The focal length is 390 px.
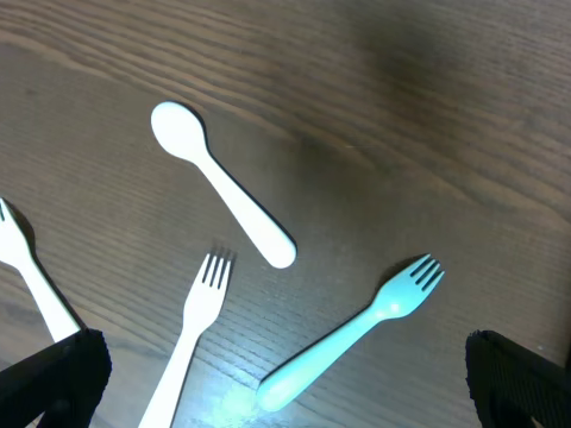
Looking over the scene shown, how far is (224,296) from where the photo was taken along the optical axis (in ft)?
0.922

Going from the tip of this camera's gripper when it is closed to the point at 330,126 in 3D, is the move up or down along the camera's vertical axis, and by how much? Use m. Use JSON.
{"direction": "up", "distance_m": 0.100}

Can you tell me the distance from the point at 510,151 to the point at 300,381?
0.738 feet

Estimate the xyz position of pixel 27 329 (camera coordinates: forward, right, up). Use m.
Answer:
(0.287, -0.195, -0.088)

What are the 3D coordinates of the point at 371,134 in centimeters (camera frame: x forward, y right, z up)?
(29.1, 6.5, 5.9)

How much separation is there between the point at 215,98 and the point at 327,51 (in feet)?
0.310

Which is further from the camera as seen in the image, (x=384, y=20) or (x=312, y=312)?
(x=384, y=20)

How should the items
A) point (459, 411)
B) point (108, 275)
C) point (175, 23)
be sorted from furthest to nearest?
point (175, 23) → point (108, 275) → point (459, 411)

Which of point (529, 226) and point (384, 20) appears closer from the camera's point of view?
point (529, 226)

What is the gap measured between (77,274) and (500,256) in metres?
0.311

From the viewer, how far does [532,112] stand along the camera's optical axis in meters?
0.286

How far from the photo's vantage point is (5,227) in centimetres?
29.0

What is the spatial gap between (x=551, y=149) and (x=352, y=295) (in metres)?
0.181

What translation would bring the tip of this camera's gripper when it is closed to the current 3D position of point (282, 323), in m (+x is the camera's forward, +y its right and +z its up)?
(0.182, -0.001, -0.045)

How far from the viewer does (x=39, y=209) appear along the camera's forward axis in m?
0.298

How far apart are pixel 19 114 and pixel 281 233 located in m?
0.235

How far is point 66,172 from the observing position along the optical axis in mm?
301

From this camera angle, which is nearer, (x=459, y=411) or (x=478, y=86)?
(x=459, y=411)

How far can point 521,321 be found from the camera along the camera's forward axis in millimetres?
269

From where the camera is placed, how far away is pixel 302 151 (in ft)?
0.960

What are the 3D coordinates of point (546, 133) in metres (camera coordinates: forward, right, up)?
(0.284, 0.192, 0.059)

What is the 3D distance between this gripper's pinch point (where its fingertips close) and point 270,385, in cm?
19.3

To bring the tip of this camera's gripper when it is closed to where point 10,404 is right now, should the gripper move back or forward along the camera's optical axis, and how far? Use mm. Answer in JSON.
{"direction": "back", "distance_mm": 31}

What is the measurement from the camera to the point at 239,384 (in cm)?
27.4

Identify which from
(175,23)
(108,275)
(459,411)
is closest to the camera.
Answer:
(459,411)

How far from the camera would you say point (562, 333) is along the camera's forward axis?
0.266m

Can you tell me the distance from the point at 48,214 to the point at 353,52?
269 mm
